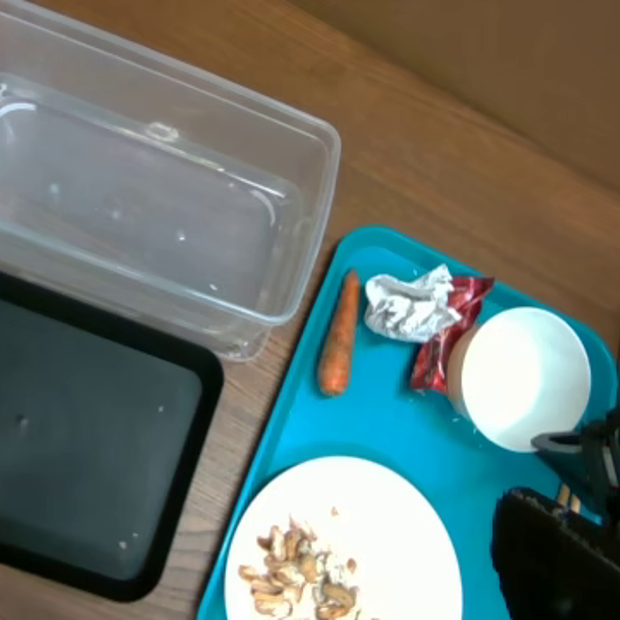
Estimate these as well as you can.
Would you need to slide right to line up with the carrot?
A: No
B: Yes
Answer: B
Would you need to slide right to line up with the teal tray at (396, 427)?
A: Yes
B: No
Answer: A
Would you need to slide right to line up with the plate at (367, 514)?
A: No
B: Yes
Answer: B
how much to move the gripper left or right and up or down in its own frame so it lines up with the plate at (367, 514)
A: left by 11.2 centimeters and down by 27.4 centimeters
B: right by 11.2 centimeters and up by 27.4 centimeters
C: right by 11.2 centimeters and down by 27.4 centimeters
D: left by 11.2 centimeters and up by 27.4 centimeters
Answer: C
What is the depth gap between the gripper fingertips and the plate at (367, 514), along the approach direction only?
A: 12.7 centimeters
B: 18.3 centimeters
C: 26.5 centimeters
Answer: C
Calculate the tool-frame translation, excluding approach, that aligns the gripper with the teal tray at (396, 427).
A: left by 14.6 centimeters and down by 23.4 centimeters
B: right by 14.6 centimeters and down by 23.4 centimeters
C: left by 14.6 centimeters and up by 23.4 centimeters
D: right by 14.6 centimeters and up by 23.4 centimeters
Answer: B
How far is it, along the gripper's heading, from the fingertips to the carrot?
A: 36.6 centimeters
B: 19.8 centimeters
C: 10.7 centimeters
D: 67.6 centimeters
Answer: A
